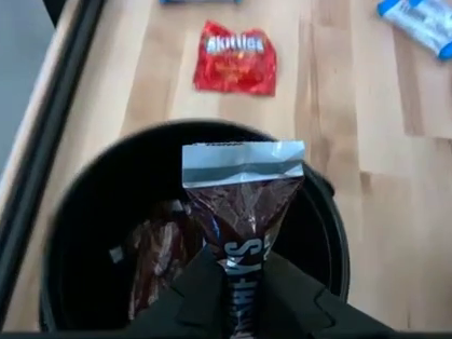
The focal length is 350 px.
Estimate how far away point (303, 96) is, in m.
0.338
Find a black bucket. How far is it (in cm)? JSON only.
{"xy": [131, 178], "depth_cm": 20.8}
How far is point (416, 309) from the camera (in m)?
0.264
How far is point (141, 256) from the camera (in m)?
0.216
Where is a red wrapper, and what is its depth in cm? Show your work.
Location: (236, 59)
Edge pixels: (198, 54), (276, 64)
Size in pixels = √((276 - 198)² + (64 - 54)²) = 79 px
Physical size ≈ 7.7 cm
Depth = focal length · physical size / size in pixels = 350 · 7.7 / 79 = 34.1 cm
